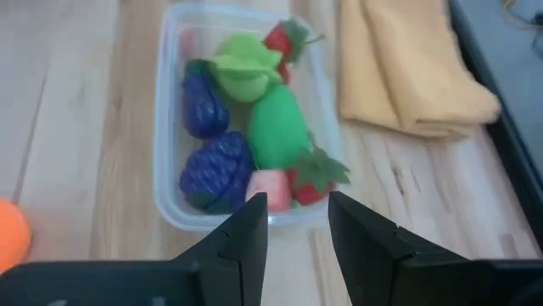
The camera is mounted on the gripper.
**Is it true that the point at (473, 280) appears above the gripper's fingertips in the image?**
no

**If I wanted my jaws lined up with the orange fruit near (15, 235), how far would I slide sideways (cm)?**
left: 15.2 cm

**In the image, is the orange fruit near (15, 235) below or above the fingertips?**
below

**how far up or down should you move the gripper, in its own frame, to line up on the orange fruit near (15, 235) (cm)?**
down: 3.8 cm

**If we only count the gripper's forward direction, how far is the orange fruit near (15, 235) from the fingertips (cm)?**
2.9 cm

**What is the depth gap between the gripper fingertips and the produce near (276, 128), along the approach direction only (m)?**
0.095 m

